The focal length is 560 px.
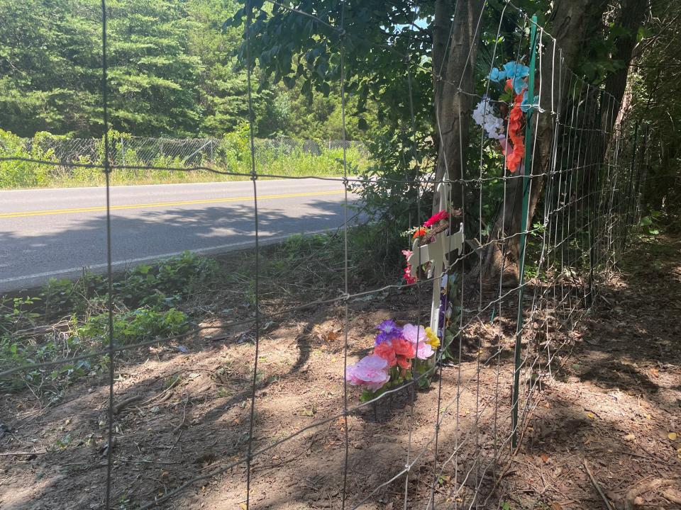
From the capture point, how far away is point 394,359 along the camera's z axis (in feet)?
8.92

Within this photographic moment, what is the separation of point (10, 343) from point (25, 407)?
0.73 meters

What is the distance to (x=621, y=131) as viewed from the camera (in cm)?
564

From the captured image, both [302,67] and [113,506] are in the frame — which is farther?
[302,67]

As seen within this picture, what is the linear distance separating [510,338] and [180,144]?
253cm

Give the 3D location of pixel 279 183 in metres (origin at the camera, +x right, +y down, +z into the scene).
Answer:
(-1.31, -1.54, 12.12)

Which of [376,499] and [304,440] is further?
[304,440]

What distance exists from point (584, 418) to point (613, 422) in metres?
0.13

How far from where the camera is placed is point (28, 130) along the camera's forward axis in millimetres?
3387

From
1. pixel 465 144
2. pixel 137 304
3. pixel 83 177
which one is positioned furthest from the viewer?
pixel 83 177

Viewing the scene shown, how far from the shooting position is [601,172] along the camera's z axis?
4598mm

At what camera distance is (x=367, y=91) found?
5.18 meters

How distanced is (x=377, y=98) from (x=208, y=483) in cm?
393

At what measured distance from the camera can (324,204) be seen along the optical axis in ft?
33.1

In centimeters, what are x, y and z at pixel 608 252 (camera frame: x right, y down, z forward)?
(241, -2, 507)

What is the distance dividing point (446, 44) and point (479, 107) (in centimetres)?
112

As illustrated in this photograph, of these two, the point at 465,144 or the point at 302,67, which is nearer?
the point at 465,144

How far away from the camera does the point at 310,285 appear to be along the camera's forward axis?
15.7 ft

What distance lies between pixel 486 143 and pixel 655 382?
219 centimetres

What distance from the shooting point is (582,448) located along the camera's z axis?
251 centimetres

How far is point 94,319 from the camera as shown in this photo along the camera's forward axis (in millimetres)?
3678

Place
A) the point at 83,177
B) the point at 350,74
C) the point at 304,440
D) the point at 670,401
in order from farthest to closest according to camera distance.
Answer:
1. the point at 83,177
2. the point at 350,74
3. the point at 670,401
4. the point at 304,440

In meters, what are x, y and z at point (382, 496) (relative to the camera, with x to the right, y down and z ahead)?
(0.16, 0.91, 2.12)
